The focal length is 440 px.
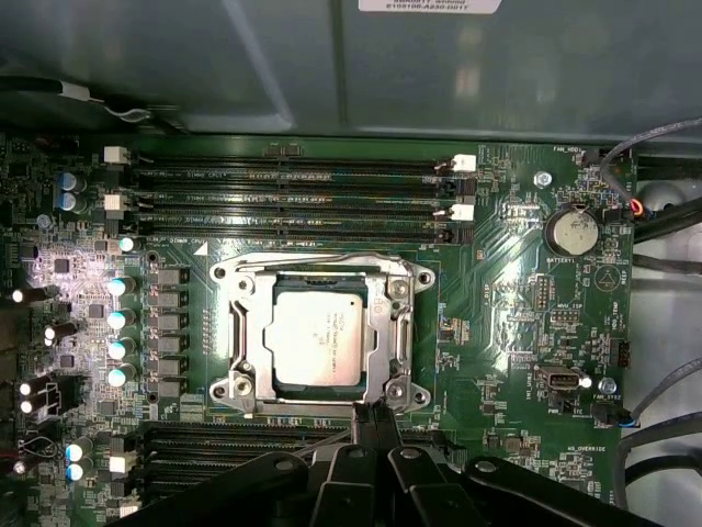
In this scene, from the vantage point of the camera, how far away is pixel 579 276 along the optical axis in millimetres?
200

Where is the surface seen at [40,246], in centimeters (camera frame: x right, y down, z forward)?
(-14.4, -1.2, 20.1)

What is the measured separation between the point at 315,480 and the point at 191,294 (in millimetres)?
124

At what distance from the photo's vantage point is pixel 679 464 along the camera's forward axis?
0.21m

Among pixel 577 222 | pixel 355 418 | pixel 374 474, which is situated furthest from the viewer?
pixel 577 222

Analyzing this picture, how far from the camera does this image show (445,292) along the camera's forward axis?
20.0 cm

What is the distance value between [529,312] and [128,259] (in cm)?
18.7

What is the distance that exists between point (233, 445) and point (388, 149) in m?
0.15

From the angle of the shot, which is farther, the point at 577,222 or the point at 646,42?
the point at 577,222

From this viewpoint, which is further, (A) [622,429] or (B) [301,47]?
(A) [622,429]

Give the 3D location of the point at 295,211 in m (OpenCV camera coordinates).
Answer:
(-0.024, -0.027, 0.197)

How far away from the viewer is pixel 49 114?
0.580 ft

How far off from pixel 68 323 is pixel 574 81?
227 millimetres

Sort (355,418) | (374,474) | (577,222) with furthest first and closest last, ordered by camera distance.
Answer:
(577,222) > (355,418) > (374,474)

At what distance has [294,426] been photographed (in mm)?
204

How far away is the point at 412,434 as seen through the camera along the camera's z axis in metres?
0.20

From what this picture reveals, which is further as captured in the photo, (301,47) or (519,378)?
(519,378)

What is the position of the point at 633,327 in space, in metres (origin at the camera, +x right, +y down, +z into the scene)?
(0.143, 0.028, 0.217)

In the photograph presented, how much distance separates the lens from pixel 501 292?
20.0cm

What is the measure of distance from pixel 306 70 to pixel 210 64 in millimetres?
30

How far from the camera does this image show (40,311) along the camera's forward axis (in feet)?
0.66

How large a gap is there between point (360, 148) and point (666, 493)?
0.756 feet

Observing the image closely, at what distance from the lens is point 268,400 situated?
7.86 inches
